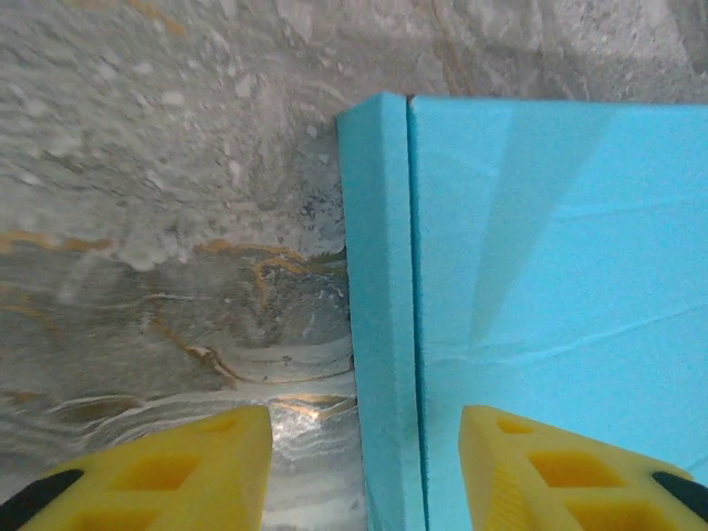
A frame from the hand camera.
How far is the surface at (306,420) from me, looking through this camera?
11.7 centimetres
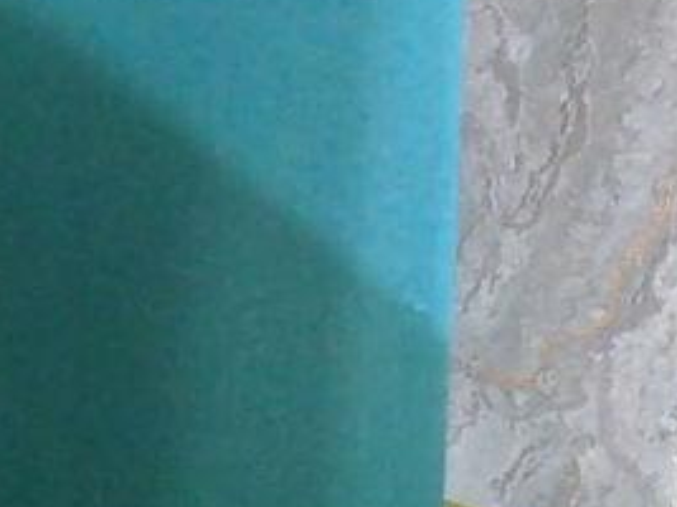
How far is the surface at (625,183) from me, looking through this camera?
18.4 centimetres
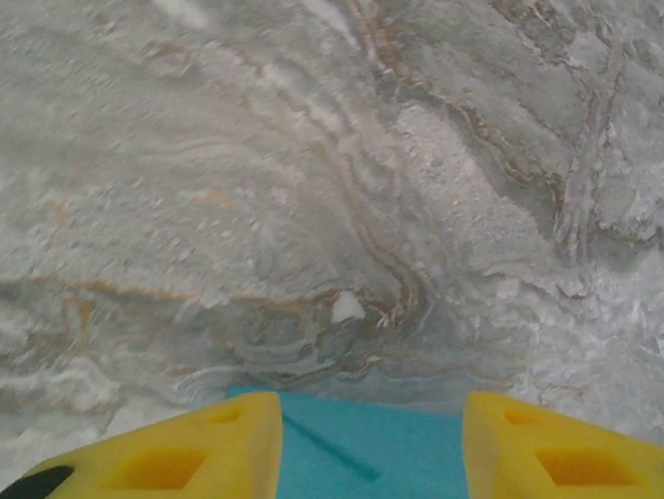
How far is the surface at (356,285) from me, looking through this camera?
29.2 centimetres
